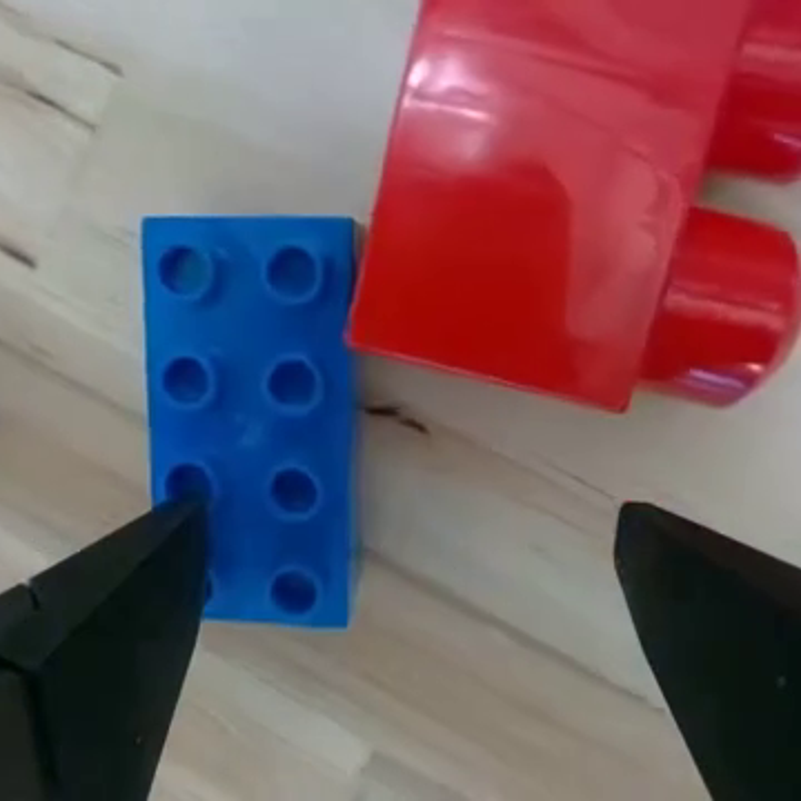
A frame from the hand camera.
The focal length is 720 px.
Query: Based on this camera view, which vertical direction (up or down) moves the gripper away from the blue brick near (x=252, y=434)?
Result: Down
Query: Is the larger red brick near (x=592, y=190) beyond a 0.1 m straight-line reach from the fingertips of the gripper?
Result: Nope
Query: Across the image, toward the blue brick near (x=252, y=434), which way does the larger red brick near (x=592, y=190) need to go? Left or right?
Result: Left
